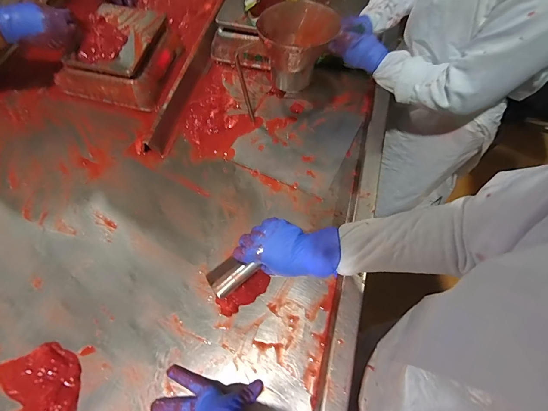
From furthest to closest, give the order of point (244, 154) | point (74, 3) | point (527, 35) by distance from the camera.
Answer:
point (74, 3) > point (244, 154) > point (527, 35)

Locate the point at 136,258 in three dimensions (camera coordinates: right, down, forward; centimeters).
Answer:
(-28.1, 10.6, 62.4)

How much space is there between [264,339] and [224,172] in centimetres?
35.4

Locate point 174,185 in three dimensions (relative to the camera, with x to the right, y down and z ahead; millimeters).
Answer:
(-224, -46, 684)

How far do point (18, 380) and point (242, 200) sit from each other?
0.504m

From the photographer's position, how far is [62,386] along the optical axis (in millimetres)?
512

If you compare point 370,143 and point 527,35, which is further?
point 370,143

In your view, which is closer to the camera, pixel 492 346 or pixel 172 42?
pixel 492 346

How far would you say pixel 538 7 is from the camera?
0.429 m

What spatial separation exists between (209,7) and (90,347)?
0.981 m

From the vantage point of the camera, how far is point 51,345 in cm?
55.3

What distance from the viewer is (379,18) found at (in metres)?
0.691

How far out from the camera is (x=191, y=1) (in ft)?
3.064

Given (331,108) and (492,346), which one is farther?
(331,108)

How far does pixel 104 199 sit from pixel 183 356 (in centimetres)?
38.0

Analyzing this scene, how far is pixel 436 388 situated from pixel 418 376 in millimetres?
22

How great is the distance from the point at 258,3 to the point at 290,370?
0.772m

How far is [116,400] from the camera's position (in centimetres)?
51.7

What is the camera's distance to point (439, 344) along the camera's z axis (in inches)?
9.74

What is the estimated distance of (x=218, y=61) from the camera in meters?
0.847

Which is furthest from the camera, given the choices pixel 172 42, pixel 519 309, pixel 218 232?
pixel 172 42

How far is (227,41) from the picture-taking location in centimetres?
79.9

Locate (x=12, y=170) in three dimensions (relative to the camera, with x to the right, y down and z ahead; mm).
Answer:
(-609, -81, 684)
